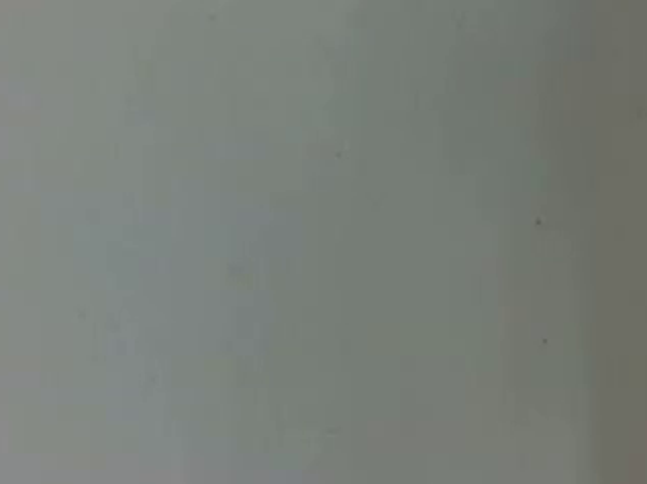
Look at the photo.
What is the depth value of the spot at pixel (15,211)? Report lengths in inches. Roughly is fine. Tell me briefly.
It's 9 inches away.
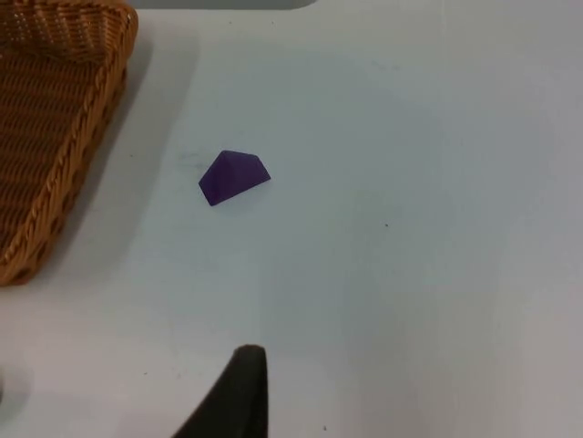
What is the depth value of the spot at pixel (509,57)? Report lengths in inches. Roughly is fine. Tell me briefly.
It's 22 inches away.
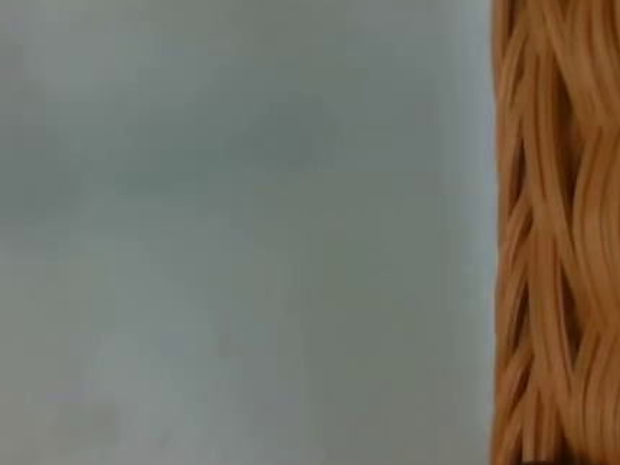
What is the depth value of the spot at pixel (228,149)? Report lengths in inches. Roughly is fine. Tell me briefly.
It's 11 inches away.
